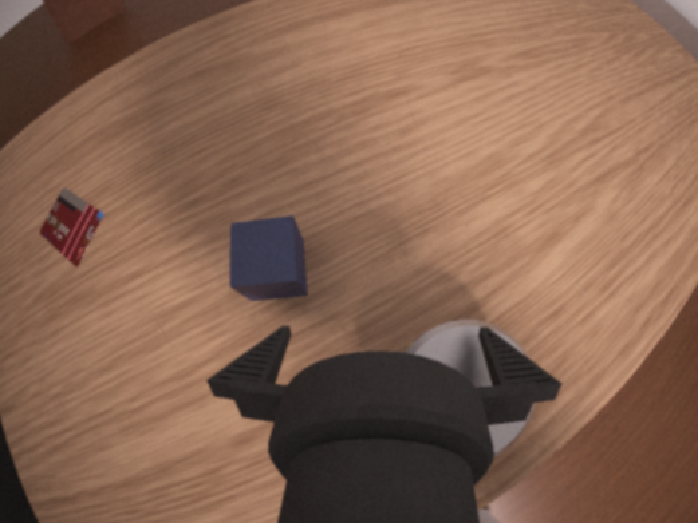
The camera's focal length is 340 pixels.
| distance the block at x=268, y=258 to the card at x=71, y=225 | 22.6 cm |
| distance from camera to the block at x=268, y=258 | 19.0 cm |
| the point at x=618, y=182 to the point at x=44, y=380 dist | 55.2 cm |
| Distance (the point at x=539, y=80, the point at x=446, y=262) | 23.8 cm |
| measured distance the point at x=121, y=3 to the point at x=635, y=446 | 341.3 cm |
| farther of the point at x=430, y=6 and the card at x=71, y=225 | the point at x=430, y=6 |
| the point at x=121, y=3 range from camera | 144.1 cm |
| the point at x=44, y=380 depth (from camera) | 20.5 cm |
